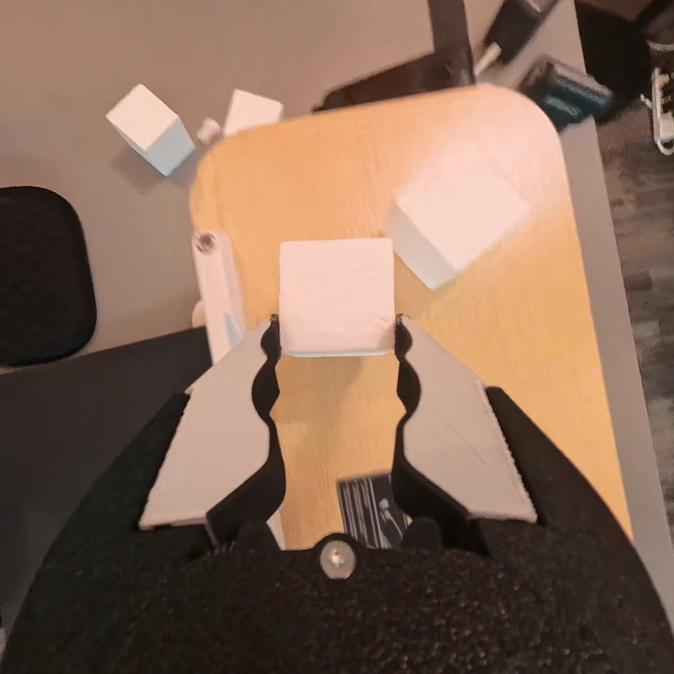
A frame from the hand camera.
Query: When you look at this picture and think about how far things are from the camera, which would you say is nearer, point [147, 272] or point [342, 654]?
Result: Point [342, 654] is nearer.
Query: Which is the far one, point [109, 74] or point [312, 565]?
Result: Point [109, 74] is the farther one.
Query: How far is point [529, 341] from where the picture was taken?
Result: Looks like 20.3 cm.
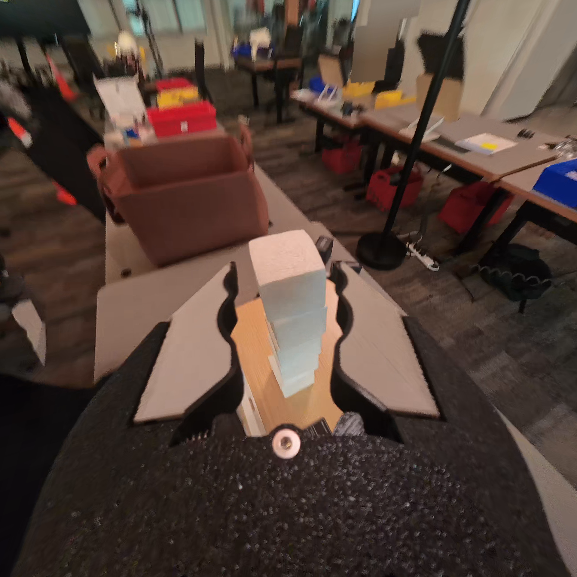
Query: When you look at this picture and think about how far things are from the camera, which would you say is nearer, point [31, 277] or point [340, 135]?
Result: Point [31, 277] is nearer.
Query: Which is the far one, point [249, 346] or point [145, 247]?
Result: Point [145, 247] is the farther one.
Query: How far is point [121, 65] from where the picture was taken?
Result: Looks like 187.6 cm.
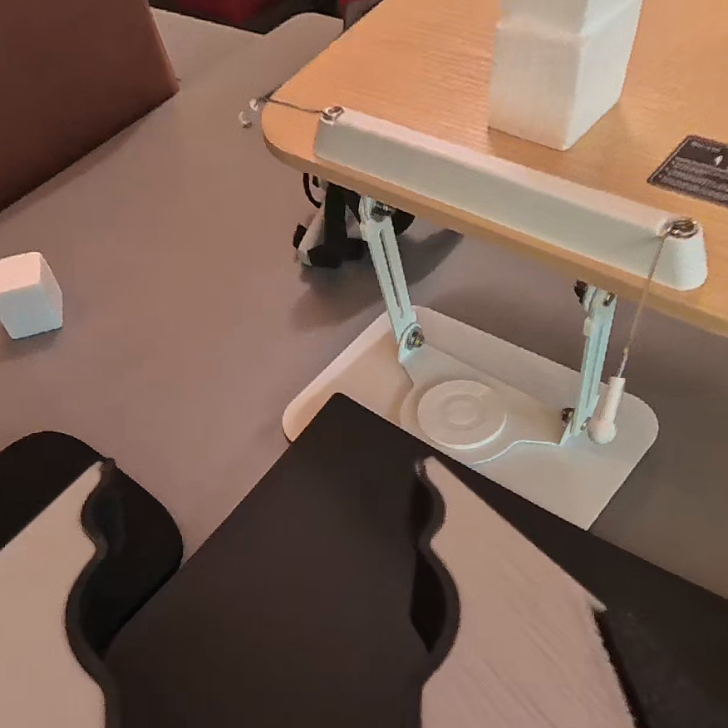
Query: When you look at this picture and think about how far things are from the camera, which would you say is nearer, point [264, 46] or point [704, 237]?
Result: Point [704, 237] is nearer.
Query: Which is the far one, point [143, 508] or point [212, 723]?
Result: Point [143, 508] is the farther one.
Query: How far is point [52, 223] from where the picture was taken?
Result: Looks like 72.3 cm.
